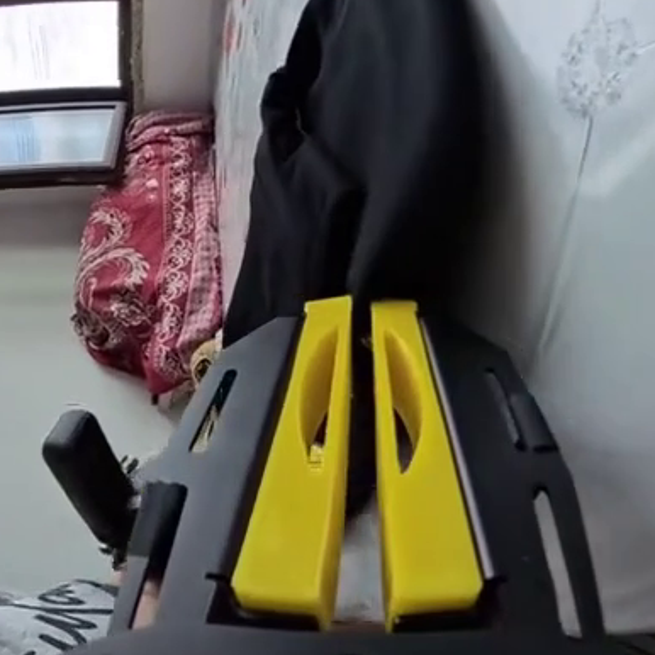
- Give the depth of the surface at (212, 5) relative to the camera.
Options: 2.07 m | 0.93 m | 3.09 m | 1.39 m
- 1.39 m
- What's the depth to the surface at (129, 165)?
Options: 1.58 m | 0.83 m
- 1.58 m
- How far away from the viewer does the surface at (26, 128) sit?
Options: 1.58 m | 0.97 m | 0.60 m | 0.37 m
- 1.58 m
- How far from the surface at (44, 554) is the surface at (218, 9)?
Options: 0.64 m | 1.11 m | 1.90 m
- 1.90 m
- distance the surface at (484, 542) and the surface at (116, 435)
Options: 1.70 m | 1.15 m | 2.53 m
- 1.70 m
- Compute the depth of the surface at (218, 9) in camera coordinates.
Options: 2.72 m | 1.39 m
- 1.39 m
